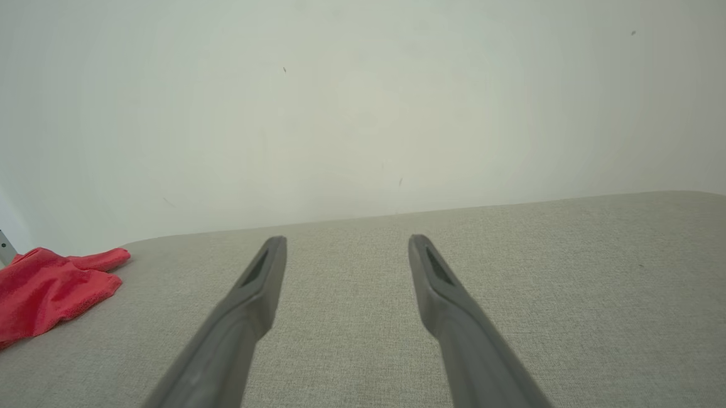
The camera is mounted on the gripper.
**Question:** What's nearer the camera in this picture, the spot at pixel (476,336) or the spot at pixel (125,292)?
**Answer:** The spot at pixel (476,336)

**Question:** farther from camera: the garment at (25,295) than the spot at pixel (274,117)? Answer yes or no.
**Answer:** No

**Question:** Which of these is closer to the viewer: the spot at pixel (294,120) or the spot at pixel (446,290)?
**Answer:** The spot at pixel (446,290)

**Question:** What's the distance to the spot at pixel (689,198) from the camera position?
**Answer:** 36.3 cm

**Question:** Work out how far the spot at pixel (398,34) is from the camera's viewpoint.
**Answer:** 49.4 cm

